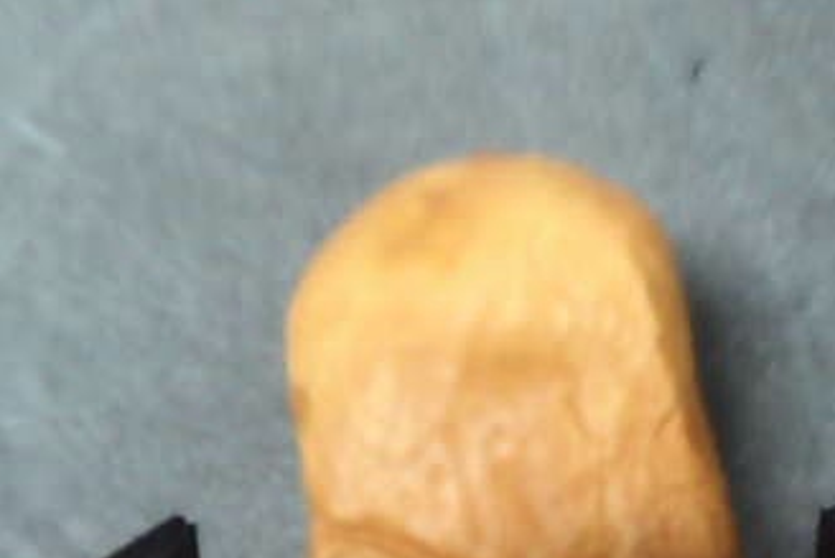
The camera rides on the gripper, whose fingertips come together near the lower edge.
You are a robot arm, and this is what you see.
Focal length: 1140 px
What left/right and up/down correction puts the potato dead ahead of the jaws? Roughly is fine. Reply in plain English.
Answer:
Roughly 0 cm right and 1 cm up.
